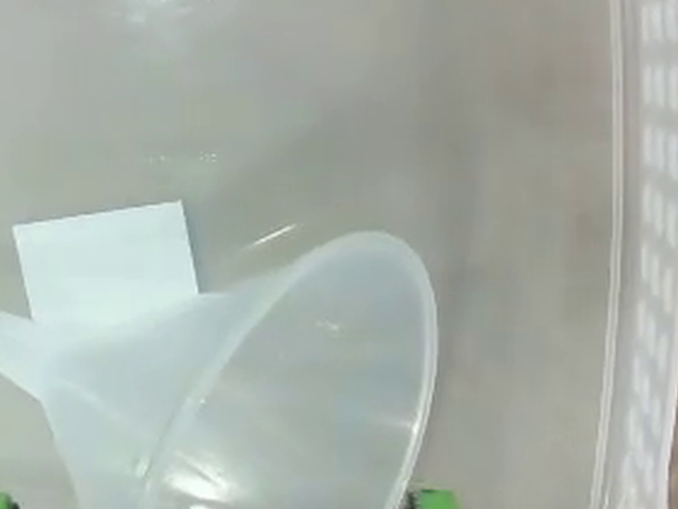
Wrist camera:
the point at [6, 466] depth from viewpoint	24.3 cm
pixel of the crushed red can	Crushed red can not found
